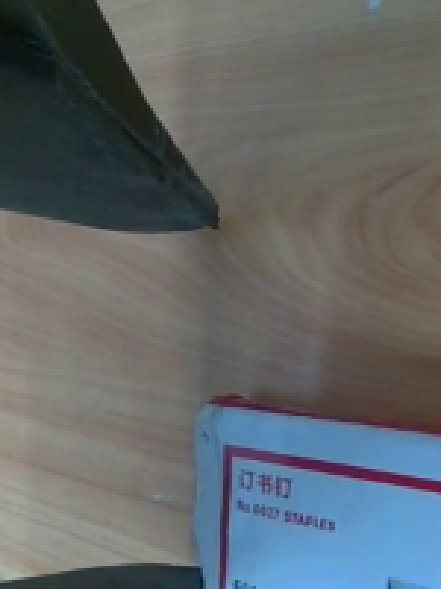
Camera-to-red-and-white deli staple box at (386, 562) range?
About 11.4cm
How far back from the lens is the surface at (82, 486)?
About 17.2cm
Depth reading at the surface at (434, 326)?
About 12.5cm
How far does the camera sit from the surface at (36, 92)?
About 8.6cm
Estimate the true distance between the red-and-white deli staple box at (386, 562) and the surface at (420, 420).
About 2.2cm
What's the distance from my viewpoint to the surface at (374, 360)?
About 13.1cm
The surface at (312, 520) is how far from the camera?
About 12.3cm
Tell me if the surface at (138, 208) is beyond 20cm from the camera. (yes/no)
No
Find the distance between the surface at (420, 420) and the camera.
About 12.5cm
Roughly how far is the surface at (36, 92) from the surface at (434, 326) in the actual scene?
About 6.6cm
